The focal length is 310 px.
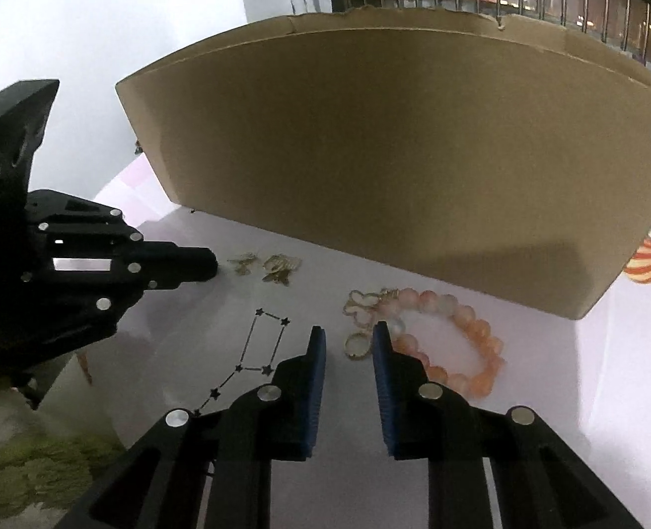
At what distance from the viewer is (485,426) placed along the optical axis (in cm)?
6.5

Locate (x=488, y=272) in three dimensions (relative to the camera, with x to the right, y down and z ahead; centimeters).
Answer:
(7.2, 0.4, 12.2)

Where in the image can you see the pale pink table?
[599, 405]

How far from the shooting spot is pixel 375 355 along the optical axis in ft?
0.344

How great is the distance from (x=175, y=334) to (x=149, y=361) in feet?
0.074

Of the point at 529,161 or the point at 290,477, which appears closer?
the point at 529,161

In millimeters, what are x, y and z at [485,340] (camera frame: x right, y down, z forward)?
(68, 33, 115)

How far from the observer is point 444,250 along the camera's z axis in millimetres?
126

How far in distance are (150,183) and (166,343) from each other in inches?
7.86

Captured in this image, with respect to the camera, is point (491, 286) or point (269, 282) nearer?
point (491, 286)

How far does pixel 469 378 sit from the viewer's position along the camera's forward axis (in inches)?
4.34

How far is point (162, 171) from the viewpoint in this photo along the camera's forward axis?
200 millimetres

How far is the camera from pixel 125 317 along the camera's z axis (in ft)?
0.537

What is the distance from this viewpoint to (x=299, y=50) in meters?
0.083

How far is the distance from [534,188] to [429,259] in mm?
63

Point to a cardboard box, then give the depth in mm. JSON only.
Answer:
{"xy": [400, 156], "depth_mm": 100}

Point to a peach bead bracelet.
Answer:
(474, 325)

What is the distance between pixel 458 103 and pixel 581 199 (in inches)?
2.05

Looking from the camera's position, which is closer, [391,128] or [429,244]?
[391,128]

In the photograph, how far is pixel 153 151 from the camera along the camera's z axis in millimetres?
185
